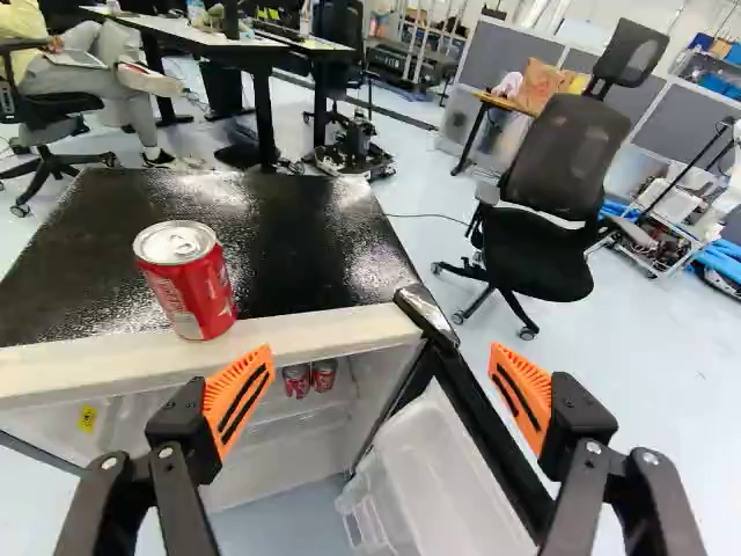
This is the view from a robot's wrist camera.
Who's closer to the camera, the red drink can or the black office chair? Answer: I'd say the red drink can.
Camera distance of the desk? No need to be exact. Answer: The depth is 51 in.
What is the longest dimension of the red drink can? No need to be exact. Answer: Looks like 4 in.
